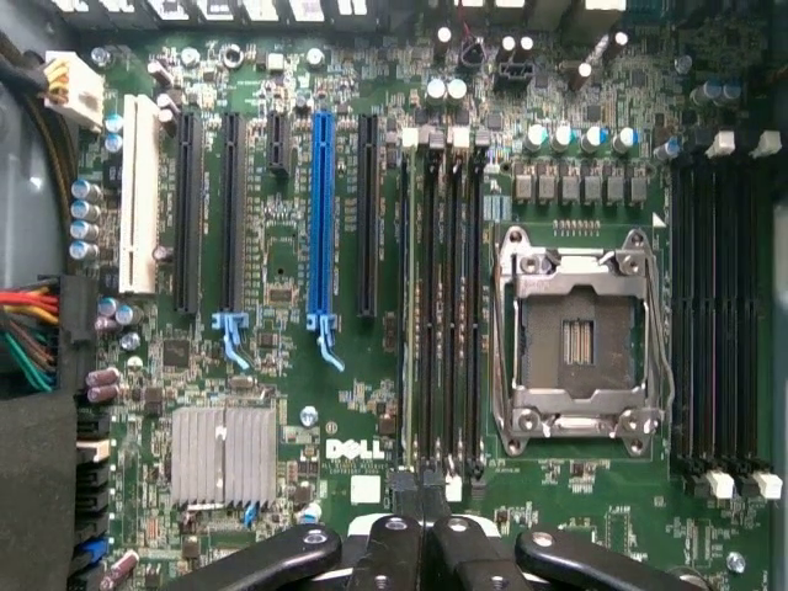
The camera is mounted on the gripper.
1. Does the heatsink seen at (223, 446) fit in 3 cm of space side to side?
No.
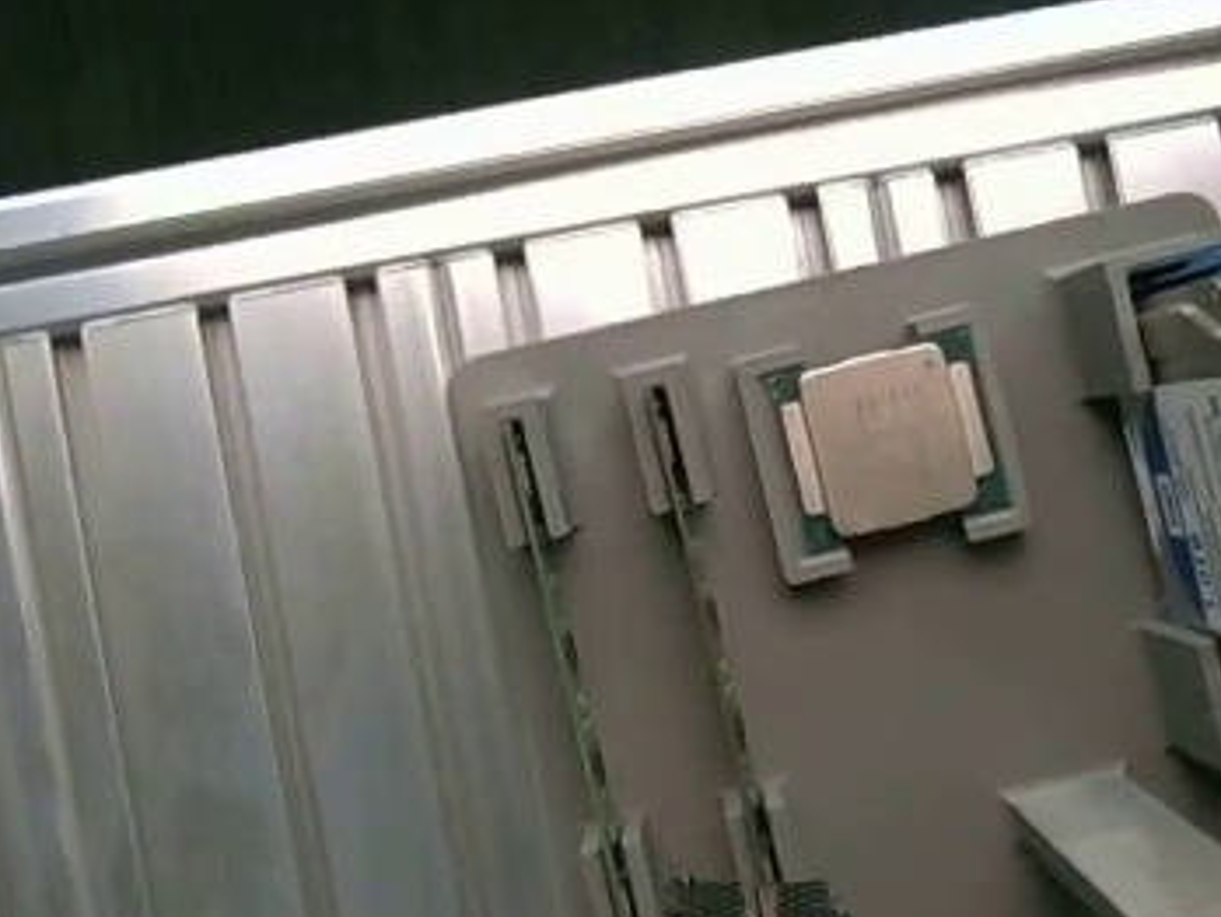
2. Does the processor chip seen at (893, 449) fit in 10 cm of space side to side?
Yes.
